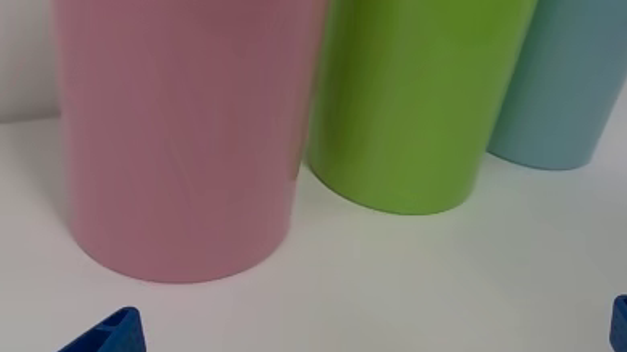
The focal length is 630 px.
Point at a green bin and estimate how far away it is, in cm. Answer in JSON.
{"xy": [426, 21], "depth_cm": 42.2}
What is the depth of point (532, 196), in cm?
56.6
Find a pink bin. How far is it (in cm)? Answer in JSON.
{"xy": [188, 39], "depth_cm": 31.3}
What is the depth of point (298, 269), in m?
0.430
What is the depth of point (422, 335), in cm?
39.6
